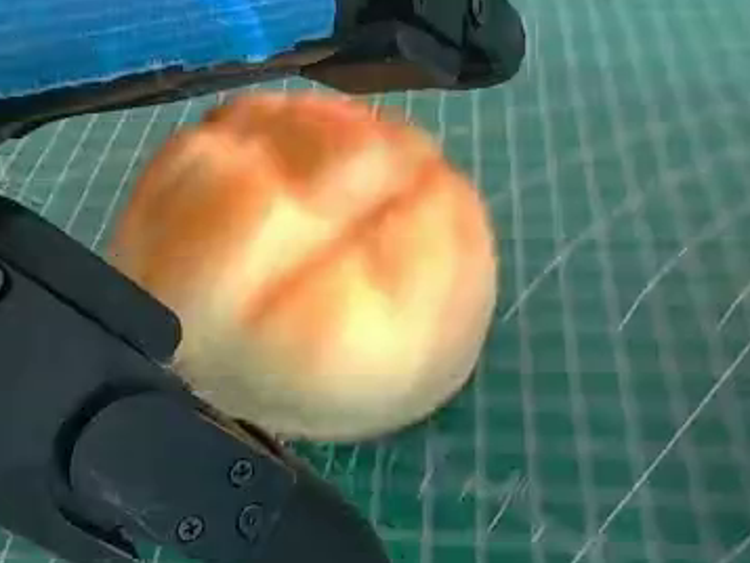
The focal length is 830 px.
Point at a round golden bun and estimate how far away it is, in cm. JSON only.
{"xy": [309, 263], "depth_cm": 14.3}
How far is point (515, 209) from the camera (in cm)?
20.6
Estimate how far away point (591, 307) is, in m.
0.18
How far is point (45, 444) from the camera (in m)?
0.08
